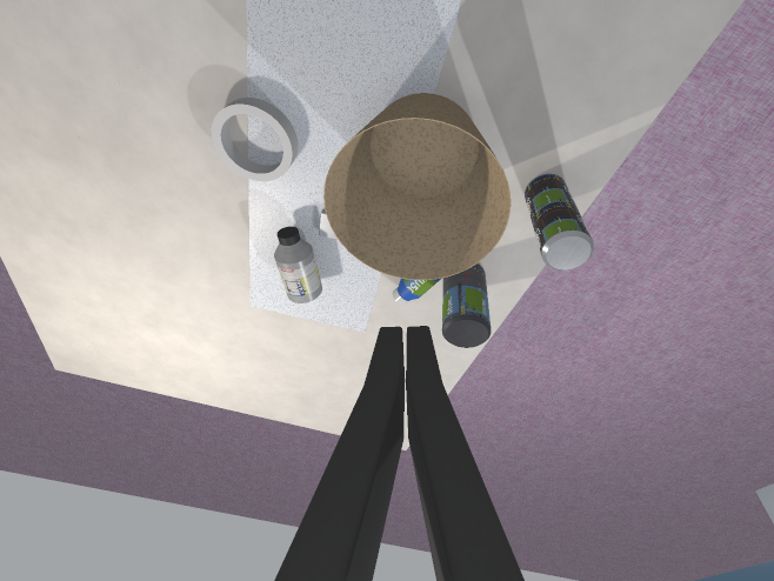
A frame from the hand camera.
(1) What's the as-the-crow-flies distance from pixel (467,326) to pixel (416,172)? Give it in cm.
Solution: 21 cm
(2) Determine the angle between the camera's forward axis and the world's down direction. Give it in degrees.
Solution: 45°
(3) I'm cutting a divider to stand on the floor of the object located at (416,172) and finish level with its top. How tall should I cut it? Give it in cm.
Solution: 14 cm
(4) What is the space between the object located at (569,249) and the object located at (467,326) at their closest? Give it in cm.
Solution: 12 cm
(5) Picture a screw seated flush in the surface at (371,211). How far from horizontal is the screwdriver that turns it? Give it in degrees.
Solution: 9°
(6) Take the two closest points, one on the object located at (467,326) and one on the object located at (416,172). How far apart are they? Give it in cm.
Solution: 10 cm
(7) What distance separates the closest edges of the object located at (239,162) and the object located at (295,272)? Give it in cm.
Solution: 8 cm
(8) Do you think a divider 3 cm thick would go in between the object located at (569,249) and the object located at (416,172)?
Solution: Yep
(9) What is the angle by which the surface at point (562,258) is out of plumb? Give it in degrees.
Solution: 90°
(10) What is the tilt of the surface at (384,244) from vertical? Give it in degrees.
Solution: 9°
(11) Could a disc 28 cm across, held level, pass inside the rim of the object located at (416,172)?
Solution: Nope
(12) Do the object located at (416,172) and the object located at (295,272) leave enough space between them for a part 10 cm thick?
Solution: Yep
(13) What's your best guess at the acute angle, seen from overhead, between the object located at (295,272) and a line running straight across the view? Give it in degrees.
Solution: 85°
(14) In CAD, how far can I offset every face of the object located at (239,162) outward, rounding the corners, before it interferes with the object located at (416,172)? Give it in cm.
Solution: 9 cm
